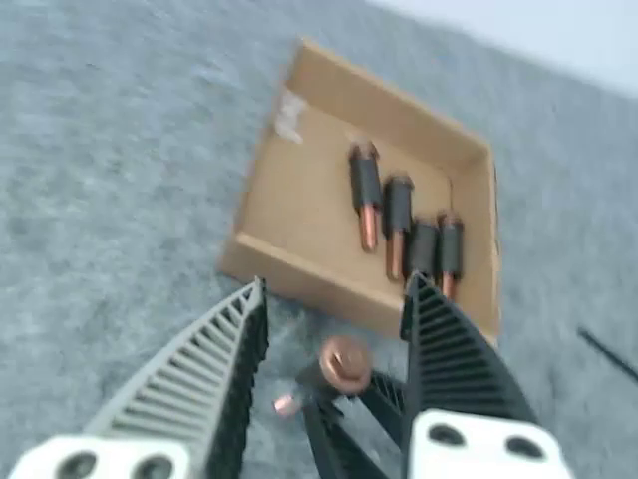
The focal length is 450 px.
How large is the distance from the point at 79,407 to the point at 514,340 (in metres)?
0.25

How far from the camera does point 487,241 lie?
0.28 m

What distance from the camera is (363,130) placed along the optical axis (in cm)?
32.7

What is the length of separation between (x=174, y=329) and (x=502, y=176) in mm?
298

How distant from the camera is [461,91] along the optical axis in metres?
0.42

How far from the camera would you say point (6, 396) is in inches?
6.83

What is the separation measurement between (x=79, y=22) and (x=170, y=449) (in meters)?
0.30

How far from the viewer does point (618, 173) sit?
18.53 inches

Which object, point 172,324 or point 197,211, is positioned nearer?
point 172,324

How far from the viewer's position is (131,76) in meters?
0.28

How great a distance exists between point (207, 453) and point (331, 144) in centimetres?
25.8

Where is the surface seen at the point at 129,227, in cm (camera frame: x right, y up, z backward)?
(-9.4, 0.6, -22.5)

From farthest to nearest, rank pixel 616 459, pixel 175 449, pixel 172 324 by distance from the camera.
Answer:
pixel 616 459
pixel 172 324
pixel 175 449

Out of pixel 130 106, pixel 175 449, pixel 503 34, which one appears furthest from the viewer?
pixel 503 34

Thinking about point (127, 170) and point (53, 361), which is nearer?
point (53, 361)

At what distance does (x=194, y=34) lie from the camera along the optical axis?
1.038ft

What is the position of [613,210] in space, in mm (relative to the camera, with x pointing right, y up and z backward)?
(282, 28, -430)

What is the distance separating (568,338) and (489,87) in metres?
0.26

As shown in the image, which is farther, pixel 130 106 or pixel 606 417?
pixel 606 417

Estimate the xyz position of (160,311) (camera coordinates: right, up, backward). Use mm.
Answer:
(-74, -34, -212)

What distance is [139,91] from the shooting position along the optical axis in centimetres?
27.3

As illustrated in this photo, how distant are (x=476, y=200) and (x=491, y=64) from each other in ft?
0.78

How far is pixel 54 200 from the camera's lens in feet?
0.71
